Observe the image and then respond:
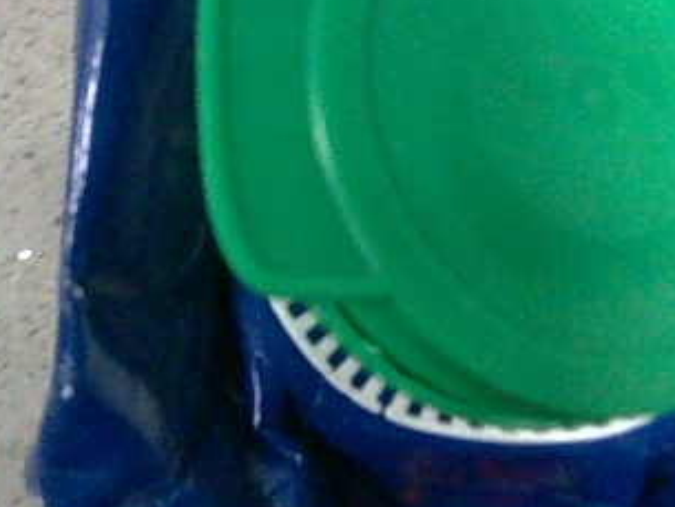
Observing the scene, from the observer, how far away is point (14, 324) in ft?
0.800

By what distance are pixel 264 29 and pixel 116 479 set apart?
0.118 ft

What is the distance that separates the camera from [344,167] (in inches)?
2.21

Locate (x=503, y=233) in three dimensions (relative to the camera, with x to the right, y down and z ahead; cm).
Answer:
(1.1, -0.1, 5.8)

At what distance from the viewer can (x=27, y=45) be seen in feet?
0.935

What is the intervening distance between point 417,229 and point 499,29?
0.015 metres

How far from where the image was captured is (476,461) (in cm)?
7.3

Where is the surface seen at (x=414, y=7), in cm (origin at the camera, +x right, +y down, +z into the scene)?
(0.5, -1.6, 5.8)

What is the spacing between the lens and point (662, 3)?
0.200 ft

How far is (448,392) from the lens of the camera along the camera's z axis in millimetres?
61

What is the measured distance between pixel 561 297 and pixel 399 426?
0.019m

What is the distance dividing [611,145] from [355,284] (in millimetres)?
20

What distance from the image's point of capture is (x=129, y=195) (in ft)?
0.231

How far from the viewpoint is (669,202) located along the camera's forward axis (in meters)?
0.060

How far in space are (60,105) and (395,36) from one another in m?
0.240

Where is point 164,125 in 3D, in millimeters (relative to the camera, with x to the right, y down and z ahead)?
(-14, -11, 72)

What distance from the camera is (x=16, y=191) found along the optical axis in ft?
0.857

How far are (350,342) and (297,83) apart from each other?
0.018 m
